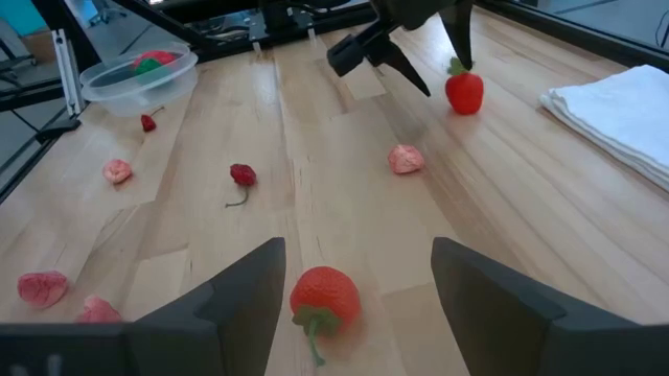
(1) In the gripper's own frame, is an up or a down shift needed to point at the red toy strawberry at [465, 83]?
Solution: Move the gripper up.
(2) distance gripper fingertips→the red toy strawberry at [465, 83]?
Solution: About 28.6 centimetres straight-line.
